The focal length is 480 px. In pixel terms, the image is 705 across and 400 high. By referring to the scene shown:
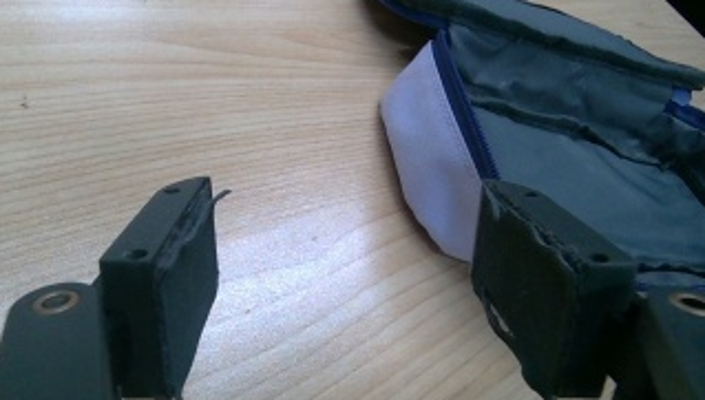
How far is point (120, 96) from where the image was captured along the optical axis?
17.5 centimetres

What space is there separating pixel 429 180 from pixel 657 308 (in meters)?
0.125

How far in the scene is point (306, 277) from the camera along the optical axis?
0.167m

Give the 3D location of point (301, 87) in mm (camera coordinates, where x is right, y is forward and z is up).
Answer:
(-24, 221, 51)

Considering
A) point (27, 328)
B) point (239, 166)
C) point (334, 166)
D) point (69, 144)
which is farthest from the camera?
point (334, 166)

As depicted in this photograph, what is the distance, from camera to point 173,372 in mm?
76

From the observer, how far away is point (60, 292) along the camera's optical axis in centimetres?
7.0

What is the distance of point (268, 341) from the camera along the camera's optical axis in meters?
0.148

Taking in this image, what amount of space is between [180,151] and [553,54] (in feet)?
0.678

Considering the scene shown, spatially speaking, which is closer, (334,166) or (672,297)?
(672,297)

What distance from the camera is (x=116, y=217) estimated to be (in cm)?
14.9

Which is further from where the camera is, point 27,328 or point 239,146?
point 239,146

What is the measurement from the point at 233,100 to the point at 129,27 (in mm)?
53

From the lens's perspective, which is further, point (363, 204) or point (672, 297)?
point (363, 204)

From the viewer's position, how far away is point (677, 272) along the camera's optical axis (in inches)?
8.88

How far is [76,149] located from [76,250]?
3.8 centimetres

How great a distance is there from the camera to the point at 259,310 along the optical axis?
0.502 ft

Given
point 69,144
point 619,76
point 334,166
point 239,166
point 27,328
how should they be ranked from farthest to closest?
point 619,76 > point 334,166 > point 239,166 > point 69,144 > point 27,328

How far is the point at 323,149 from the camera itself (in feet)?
0.672

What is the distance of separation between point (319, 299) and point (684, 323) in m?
0.115

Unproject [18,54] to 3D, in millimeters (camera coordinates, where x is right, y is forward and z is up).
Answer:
(-121, 166, 53)

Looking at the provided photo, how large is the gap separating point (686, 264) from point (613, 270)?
0.698 ft

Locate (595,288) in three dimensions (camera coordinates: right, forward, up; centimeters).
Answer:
(3.5, 7.2, -1.3)
